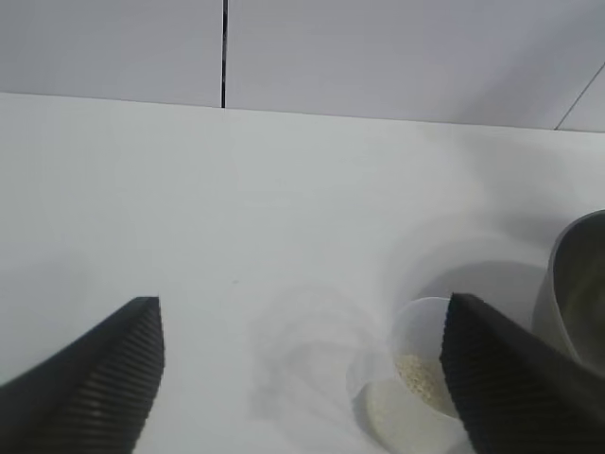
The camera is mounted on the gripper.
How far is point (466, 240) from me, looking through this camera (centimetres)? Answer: 42.7 cm
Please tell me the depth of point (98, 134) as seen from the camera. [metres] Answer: 0.448 m
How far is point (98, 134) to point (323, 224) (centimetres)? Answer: 22.2 cm
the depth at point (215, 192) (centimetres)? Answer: 42.2 cm
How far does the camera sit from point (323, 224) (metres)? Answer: 0.415 m
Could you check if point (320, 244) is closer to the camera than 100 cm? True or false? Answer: true
